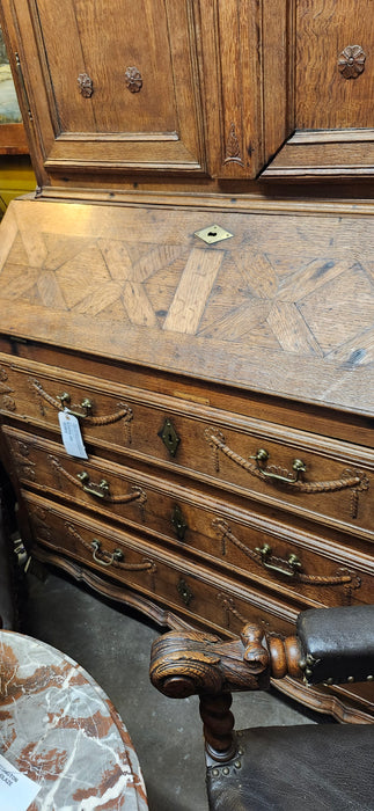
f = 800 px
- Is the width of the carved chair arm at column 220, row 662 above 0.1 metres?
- Nope
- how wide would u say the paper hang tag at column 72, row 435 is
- Roughly 0.04 metres
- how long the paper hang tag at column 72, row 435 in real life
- Roughly 0.10 metres
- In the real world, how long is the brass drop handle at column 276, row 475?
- Roughly 0.09 metres
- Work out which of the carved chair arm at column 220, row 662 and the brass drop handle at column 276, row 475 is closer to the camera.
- The carved chair arm
